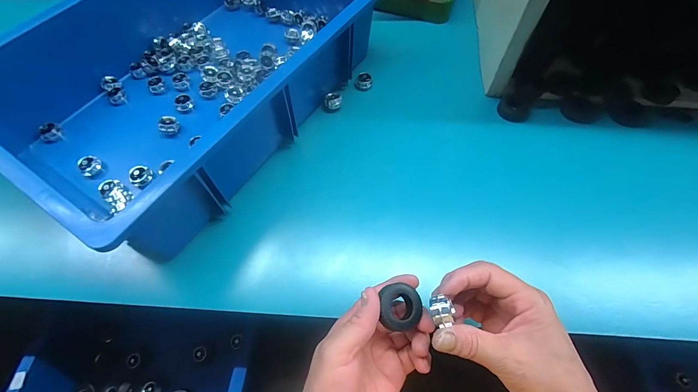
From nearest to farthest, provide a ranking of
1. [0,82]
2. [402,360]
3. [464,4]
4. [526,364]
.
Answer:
1. [526,364]
2. [402,360]
3. [0,82]
4. [464,4]

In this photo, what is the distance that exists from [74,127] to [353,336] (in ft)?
1.581

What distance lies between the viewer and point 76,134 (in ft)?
1.493

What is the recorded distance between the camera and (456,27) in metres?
0.579

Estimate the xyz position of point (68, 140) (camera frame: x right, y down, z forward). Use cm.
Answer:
(-38.4, -7.5, 44.8)

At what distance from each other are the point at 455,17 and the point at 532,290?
1.756ft

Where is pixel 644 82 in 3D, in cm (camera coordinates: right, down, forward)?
(44.0, -16.9, 48.9)

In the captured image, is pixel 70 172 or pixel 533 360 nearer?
pixel 533 360

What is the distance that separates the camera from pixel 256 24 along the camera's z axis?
0.553 metres

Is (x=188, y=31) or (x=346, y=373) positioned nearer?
(x=346, y=373)

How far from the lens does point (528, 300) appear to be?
0.786 feet

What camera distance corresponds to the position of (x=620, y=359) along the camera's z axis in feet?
1.465

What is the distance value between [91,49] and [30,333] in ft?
3.665

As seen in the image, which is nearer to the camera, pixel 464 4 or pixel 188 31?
pixel 188 31

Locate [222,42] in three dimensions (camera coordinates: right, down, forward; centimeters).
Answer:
(-19.8, -24.2, 51.4)

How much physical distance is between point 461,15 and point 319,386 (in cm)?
63.4

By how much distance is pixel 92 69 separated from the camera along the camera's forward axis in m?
0.462

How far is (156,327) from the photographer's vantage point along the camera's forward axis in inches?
21.27

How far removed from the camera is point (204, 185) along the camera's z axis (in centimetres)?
31.5

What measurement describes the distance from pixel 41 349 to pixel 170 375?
91.9 centimetres

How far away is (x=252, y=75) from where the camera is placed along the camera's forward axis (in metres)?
0.463

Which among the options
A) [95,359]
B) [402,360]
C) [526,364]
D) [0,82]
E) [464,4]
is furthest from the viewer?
[464,4]

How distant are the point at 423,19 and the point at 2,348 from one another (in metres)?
1.536
